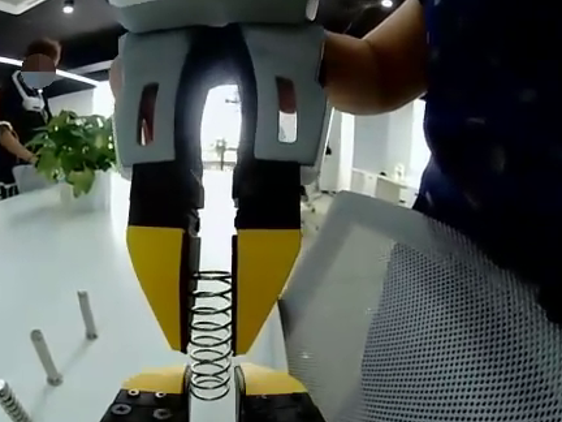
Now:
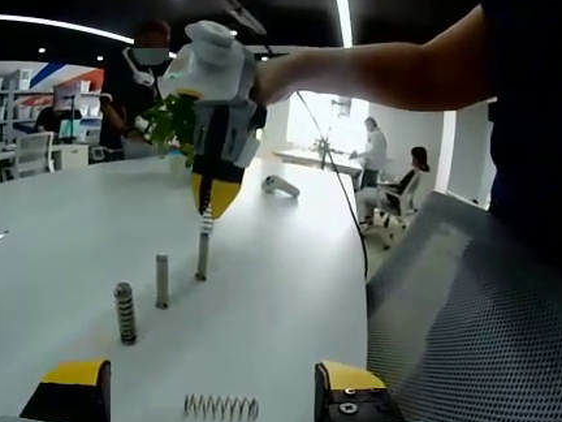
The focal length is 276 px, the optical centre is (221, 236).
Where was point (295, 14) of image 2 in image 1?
hidden
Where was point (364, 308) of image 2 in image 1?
[282, 331]
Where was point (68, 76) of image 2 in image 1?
out of view
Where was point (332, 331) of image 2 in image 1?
hidden
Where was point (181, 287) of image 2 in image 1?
[74, 350]
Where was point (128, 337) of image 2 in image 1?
out of view
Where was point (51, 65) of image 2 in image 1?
out of view
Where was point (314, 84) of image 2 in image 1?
moved
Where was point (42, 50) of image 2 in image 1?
out of view
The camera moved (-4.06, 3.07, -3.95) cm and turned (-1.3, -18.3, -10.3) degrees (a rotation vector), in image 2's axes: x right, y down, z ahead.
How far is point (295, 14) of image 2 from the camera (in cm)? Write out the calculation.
Same point in image 1: hidden, so can't triangulate
Depth ≈ 301.8 cm
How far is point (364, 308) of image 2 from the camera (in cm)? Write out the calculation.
Same point in image 1: (282, 331)
Lens distortion: too large to triangulate
Depth ≈ 30.2 cm
